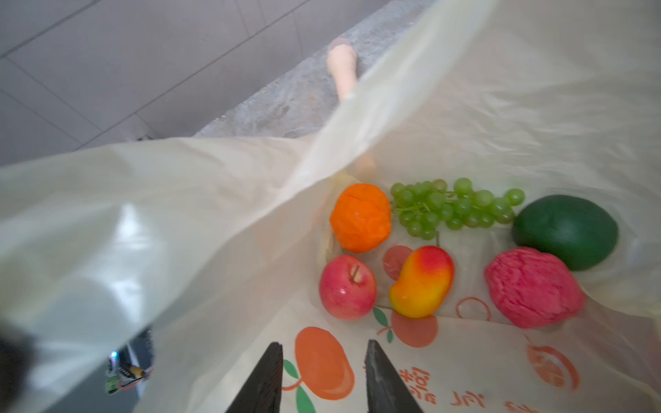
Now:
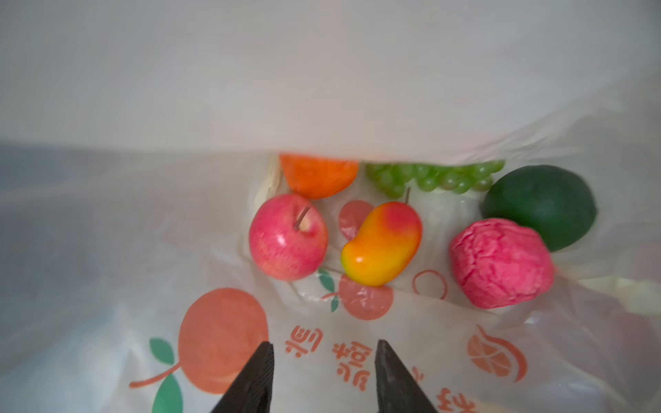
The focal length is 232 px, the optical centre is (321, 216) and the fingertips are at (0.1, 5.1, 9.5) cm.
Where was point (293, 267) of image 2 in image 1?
[354, 310]
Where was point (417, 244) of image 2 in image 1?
[451, 279]
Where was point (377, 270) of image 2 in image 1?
[418, 306]
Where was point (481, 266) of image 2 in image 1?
[509, 292]
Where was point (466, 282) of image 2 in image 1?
[501, 306]
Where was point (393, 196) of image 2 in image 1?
[426, 238]
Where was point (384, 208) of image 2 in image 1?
[418, 253]
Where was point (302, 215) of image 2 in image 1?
[354, 272]
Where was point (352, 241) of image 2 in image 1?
[396, 284]
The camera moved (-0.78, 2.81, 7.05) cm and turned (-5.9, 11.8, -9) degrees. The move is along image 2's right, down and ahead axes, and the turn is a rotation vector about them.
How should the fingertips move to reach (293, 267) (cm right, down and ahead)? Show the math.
In image 1: (354, 310)
Lens distortion: small, but non-square pixels can throw off triangulation
Estimated depth ≈ 16.2 cm
Right of the camera ≈ -2.0 cm
Down from the camera ≈ 3.3 cm
From the fingertips = (right, down, depth) - fingertips = (-2.0, 3.3, 16.2) - (0.1, 5.1, 9.5) = (-2.1, -1.8, 6.7) cm
Is that point where the fingertips would close? no
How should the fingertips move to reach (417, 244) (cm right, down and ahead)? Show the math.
In image 1: (451, 279)
Lens distortion: small
With the camera's turn undone = (451, 279) rotated by (5.9, -11.8, 9) degrees = (384, 264)
Parallax in x = 384 - 417 = -33 px
Pixels from centre = 384 - 321 = 63 px
Depth = (focal length × move right - pixels from centre × move ahead) / parallax = (232 × (-0.78) - 63 × 7.05) / (-33) = (-180.96 - 444.15) / (-33) = -625.11 / (-33) = 18.9 cm
Right of the camera ≈ 7.8 cm
Down from the camera ≈ 2.1 cm
From the fingertips = (right, down, depth) - fingertips = (7.8, 2.1, 18.9) - (0.1, 5.1, 9.5) = (7.7, -3.0, 9.4) cm
Is that point where the fingertips would close? no
